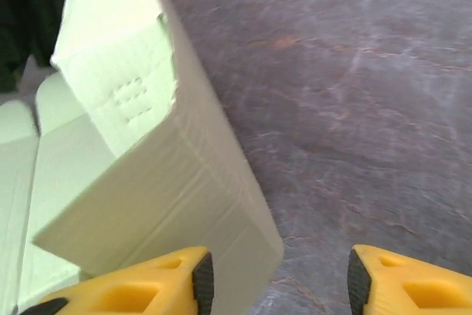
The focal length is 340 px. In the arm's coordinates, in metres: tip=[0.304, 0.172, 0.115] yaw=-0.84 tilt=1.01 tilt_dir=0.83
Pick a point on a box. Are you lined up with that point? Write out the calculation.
Box: at (144, 176)
Where the gripper would land if lowered vertically: (311, 298)
Gap right in the image ≈ -0.029 m
Gap up in the image ≈ 0.015 m
Image right, in the arm's axes = (cos(yaw), sin(yaw)) = (cos(-0.84), sin(-0.84)) = (0.667, -0.745)
Image up, in the arm's axes = (-sin(yaw), cos(yaw)) = (0.745, 0.667)
Move = gap right × image right + gap up × image up = -0.029 × (0.667, -0.745) + 0.015 × (0.745, 0.667) = (-0.008, 0.032) m
Goal = tip + move = (0.304, 0.172) + (-0.008, 0.032) = (0.296, 0.204) m
Length of the move = √((-0.008)² + 0.032²) = 0.033 m
Lined up (within 0.02 m)? 0.033 ≥ 0.02, so no
